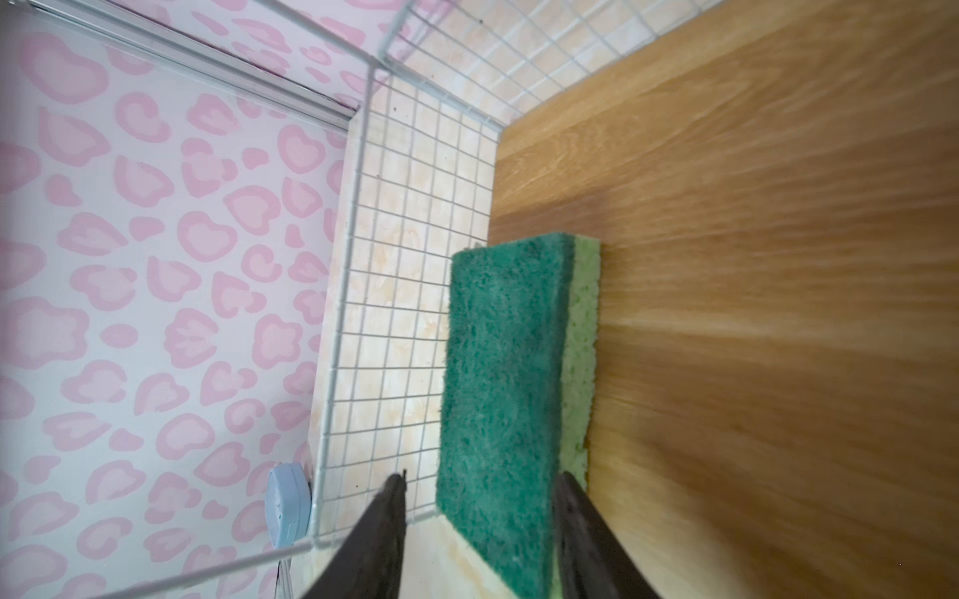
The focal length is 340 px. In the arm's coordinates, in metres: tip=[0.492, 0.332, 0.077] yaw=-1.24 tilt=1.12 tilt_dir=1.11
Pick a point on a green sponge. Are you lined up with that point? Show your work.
Green sponge: pixel (524, 288)
Spot straight below the gripper: (543, 477)
Gap right in the picture ~ -0.004 m
Gap up in the picture ~ 0.060 m
Picture right, in the arm's axes = (cos(yaw), sin(yaw)) = (cos(-1.24), sin(-1.24)) = (0.325, -0.946)
Picture up, in the arm's axes = (-sin(yaw), cos(yaw)) = (0.946, 0.325)
Move = gap right * picture right + gap up * picture up = -0.004 * (0.325, -0.946) + 0.060 * (0.946, 0.325) = (0.055, 0.023) m
Target = tip + move = (0.492, 0.332) + (0.055, 0.023) = (0.547, 0.355) m
Distance to move = sqrt(0.055**2 + 0.023**2) = 0.060 m
Lined up (within 0.02 m)? 0.060 >= 0.02, so no
